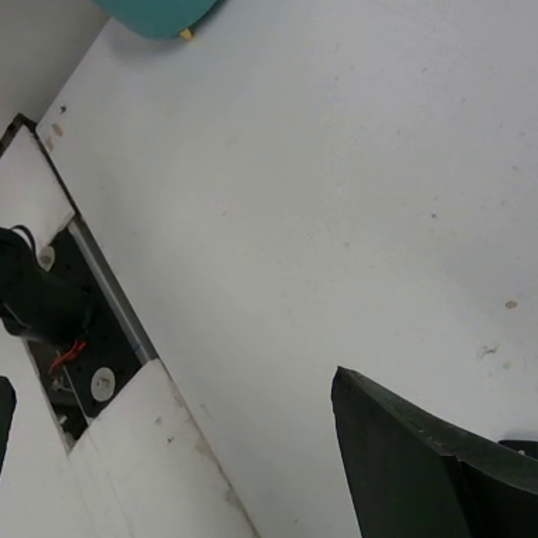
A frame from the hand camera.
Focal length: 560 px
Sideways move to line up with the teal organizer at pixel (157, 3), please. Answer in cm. 2.1 centimetres left.
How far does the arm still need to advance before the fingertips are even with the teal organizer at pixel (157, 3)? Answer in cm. 42.2 centimetres.
